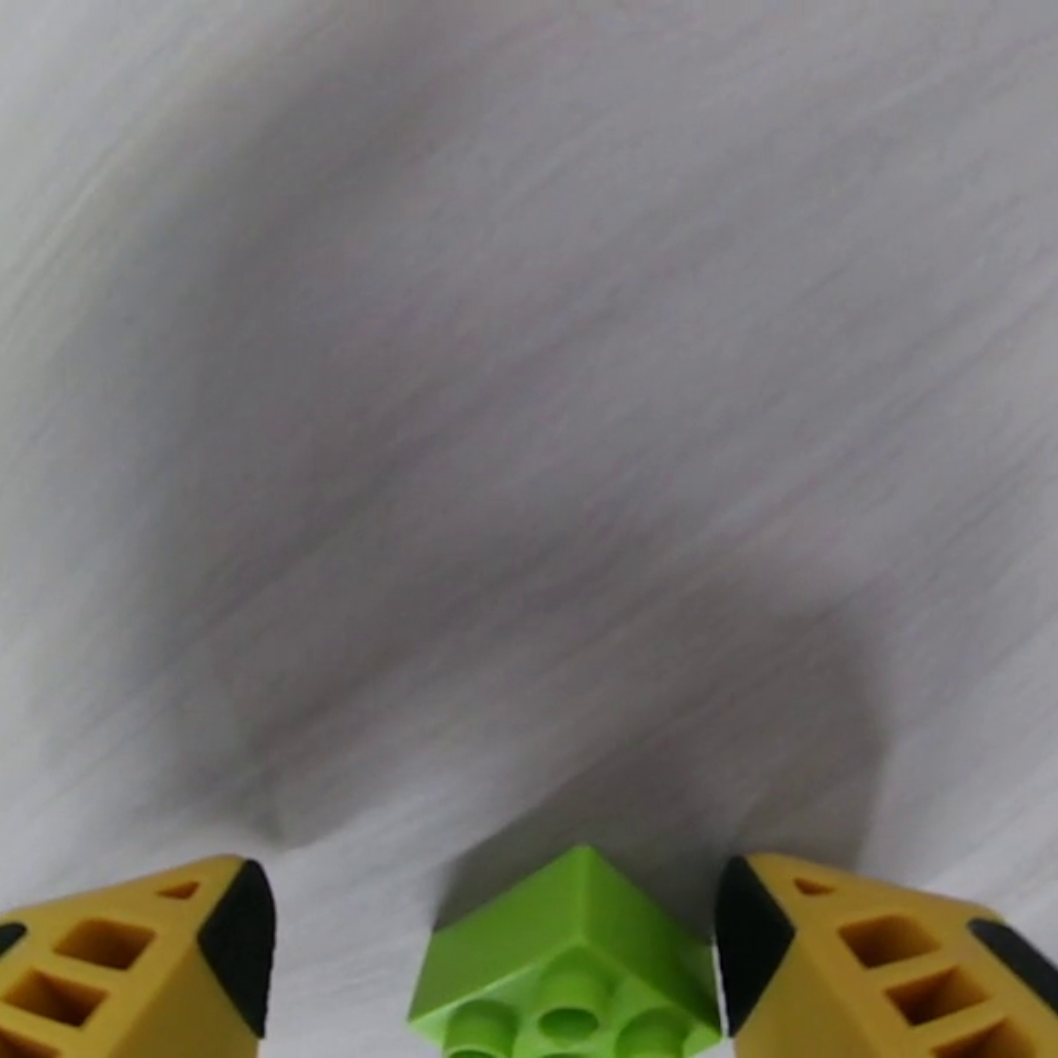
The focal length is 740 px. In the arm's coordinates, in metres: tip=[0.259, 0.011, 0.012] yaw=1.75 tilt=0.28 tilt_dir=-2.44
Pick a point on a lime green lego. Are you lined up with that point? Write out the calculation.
Lime green lego: pixel (566, 966)
Going straight down, the gripper lands at: (524, 899)
Offset right in the image ≈ 0.007 m
Offset up in the image ≈ 0.004 m
Image right, in the arm's axes = (cos(yaw), sin(yaw)) = (cos(1.75), sin(1.75)) = (-0.178, 0.984)
Image up, in the arm's axes = (-sin(yaw), cos(yaw)) = (-0.984, -0.178)
Move = offset right × image right + offset up × image up = 0.007 × (-0.178, 0.984) + 0.004 × (-0.984, -0.178) = (-0.005, 0.006) m
Target = tip + move = (0.259, 0.011) + (-0.005, 0.006) = (0.254, 0.017) m
Length of the move = √((-0.005)² + 0.006²) = 0.008 m
Lined up (within 0.02 m)? 0.008 < 0.02, so yes
